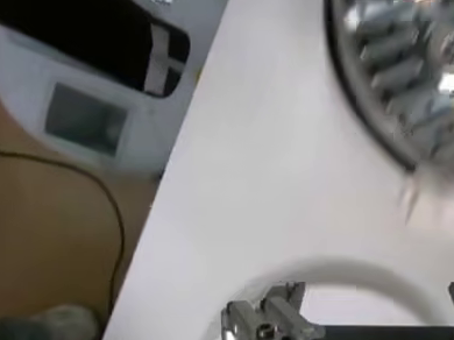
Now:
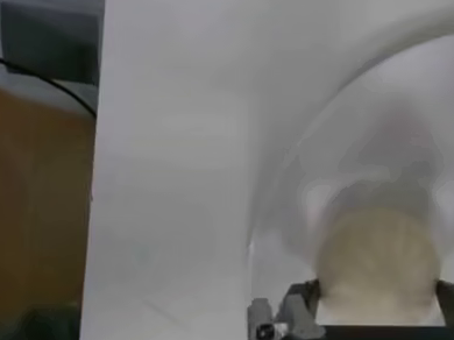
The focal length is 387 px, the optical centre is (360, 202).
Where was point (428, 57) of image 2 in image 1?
[305, 295]
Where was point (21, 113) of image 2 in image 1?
[37, 156]
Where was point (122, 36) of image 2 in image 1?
[144, 244]
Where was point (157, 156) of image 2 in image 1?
[146, 312]
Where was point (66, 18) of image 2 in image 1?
[100, 106]
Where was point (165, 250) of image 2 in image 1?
out of view
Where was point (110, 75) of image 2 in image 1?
[131, 263]
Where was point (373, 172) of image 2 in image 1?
out of view
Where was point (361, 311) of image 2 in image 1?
out of view
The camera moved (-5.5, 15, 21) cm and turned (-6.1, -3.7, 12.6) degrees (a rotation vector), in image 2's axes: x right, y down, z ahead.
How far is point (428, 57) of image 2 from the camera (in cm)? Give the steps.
In image 1: (305, 295)
Lens distortion: small
Without the rotation = (305, 295) rotated by (6.1, 3.7, -12.6) degrees = (348, 259)
Disparity in y = 259 - 57 = 202 px
Pixels from centre = 259 - 202 = 57 px
Depth = (focal length · move down - pixels from centre · move ahead) / disparity = (387 · 15 - 57 · 21) / 202 = (5805 - 1197) / 202 = 4608 / 202 = 22.8 cm
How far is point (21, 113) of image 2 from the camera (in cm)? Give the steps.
In image 1: (37, 156)
Lens distortion: small
Without the rotation = (37, 156) rotated by (6.1, 3.7, -12.6) degrees = (68, 184)
Disparity in y = 184 - 113 = 71 px
Pixels from centre = 184 - 202 = -18 px
Depth = (focal length · move down - pixels from centre · move ahead) / disparity = (387 · 15 - (-18) · 21) / 71 = (5805 - (-378)) / 71 = 6183 / 71 = 87.1 cm
